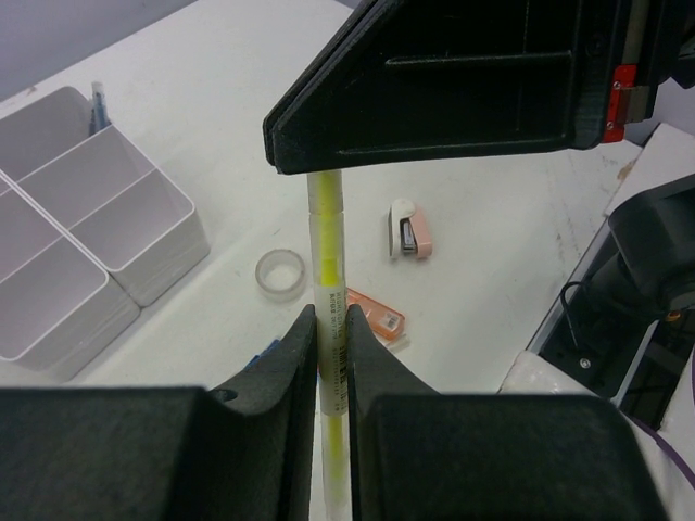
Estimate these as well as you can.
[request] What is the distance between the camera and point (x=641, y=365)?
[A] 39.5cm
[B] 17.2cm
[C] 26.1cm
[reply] [A]
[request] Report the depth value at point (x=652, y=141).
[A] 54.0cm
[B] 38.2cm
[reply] [A]
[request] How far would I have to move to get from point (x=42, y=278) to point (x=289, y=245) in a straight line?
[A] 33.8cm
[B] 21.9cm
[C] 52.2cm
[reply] [B]
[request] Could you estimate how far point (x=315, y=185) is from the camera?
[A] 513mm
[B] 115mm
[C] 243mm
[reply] [B]
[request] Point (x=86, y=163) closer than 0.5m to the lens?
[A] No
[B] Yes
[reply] [B]
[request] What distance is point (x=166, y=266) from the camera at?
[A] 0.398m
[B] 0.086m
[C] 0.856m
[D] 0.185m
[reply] [A]
